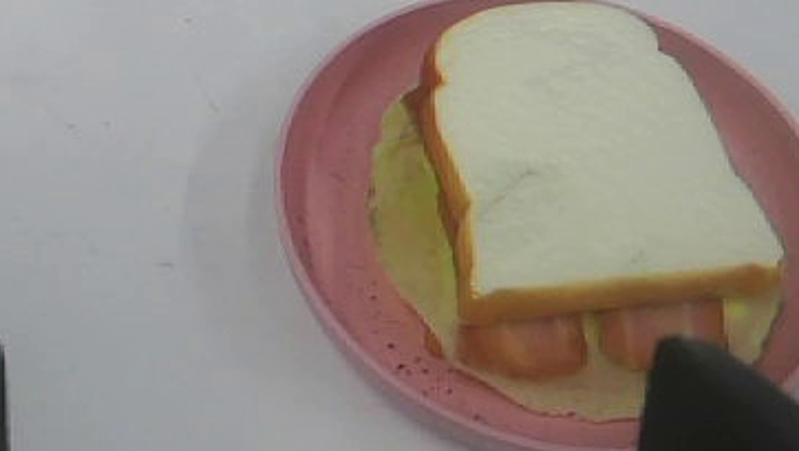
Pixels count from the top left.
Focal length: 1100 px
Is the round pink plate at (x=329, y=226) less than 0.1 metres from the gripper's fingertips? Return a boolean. False
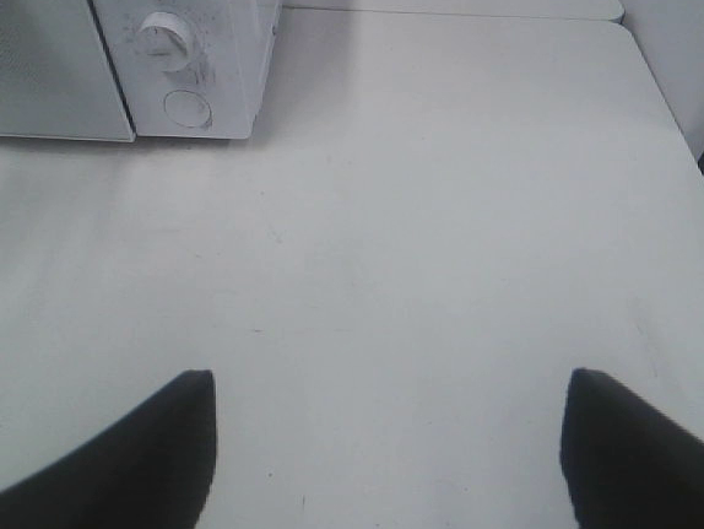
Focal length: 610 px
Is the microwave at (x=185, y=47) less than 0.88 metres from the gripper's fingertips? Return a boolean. True
